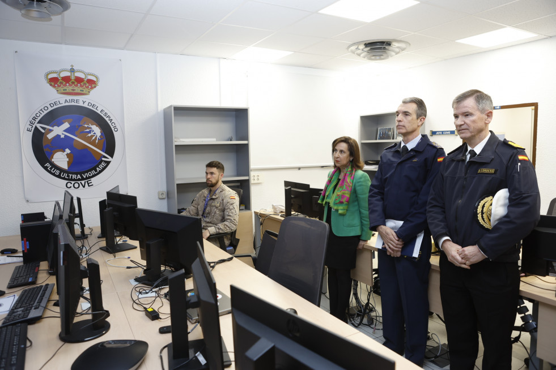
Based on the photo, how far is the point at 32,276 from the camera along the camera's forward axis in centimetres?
227

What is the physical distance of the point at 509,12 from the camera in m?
3.15

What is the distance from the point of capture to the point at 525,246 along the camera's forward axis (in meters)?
1.97

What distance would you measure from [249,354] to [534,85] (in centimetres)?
461

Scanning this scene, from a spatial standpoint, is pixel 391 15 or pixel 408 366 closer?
pixel 408 366

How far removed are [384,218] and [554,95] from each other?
2.86 metres

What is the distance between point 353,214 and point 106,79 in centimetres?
317

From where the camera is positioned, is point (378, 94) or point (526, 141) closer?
point (526, 141)

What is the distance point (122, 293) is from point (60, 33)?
2.80 metres

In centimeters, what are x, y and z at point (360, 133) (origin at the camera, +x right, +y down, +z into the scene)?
(132, -82, 584)

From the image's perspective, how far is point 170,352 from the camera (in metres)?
1.42

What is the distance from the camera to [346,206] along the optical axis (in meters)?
2.75

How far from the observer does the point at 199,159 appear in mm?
4637

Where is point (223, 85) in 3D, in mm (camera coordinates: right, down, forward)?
(-712, -1310, 4754)

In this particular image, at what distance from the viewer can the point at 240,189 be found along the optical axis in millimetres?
4605

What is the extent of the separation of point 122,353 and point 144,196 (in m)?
3.24

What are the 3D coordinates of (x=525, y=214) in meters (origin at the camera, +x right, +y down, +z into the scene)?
(1.22, 0.15, 1.79)

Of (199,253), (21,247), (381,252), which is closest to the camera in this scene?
(199,253)

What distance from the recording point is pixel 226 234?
11.1 ft

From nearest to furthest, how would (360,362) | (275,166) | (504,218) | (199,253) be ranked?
1. (360,362)
2. (199,253)
3. (504,218)
4. (275,166)

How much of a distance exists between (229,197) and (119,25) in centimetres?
187

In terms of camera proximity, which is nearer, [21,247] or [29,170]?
[21,247]

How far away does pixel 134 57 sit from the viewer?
4.23 m
